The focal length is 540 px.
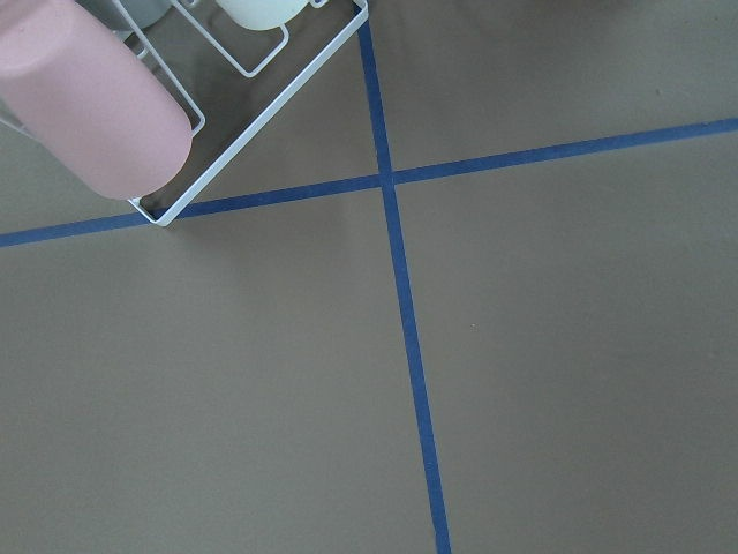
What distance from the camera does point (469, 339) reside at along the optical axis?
1.256ft

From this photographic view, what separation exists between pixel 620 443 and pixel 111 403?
0.364m

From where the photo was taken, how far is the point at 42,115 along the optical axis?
0.270 metres

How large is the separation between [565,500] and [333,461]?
6.42 inches

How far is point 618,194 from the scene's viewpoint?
0.386m

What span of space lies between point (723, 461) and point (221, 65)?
0.458 meters

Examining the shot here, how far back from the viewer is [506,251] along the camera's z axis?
1.268ft

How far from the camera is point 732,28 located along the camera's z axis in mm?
391

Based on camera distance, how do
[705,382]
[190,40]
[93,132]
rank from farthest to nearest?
[190,40] > [705,382] > [93,132]

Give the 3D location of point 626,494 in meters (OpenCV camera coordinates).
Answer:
(0.177, 0.148, 0.369)

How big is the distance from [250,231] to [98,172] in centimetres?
11.4

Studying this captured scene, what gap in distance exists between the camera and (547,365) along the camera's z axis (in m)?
0.379

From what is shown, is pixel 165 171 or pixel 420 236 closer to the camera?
pixel 165 171

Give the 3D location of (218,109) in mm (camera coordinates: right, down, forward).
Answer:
(-113, -128, 403)

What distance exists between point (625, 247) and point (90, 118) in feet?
1.147

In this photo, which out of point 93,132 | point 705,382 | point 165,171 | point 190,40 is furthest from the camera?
point 190,40

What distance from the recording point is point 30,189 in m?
0.408

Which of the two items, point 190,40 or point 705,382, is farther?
point 190,40

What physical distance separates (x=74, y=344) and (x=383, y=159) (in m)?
0.266

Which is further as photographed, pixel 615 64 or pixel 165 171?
pixel 615 64

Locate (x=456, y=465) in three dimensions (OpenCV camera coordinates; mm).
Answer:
(61, 130, 376)

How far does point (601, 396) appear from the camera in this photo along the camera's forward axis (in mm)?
375

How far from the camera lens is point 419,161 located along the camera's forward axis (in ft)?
1.296
